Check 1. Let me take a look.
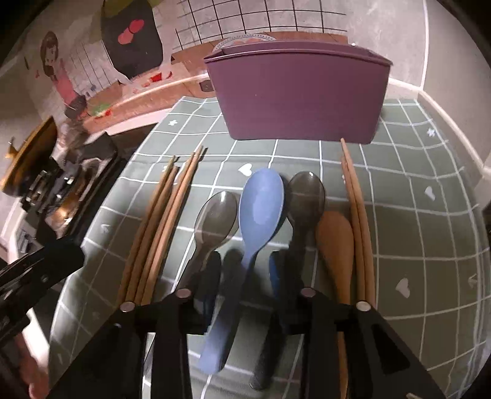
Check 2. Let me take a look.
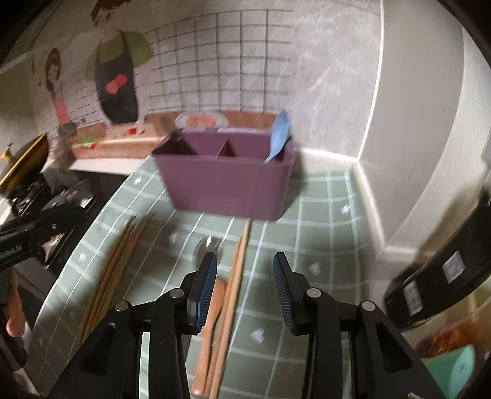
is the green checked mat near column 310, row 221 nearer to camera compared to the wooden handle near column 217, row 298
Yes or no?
No

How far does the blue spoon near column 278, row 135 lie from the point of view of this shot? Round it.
Roughly 24 cm from the viewpoint.

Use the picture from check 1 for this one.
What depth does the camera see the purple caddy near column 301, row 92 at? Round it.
Roughly 15 cm.

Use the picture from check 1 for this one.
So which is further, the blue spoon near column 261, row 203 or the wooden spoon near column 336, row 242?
The blue spoon, I'd say.

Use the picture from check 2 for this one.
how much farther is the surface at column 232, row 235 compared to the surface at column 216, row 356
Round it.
12 cm.

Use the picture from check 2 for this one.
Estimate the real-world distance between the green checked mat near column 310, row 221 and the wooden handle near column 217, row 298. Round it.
17 cm or so.

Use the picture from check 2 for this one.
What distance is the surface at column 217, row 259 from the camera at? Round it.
The surface at column 217, row 259 sits about 24 cm away.

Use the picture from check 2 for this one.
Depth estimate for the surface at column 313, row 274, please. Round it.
Maybe 21 cm.

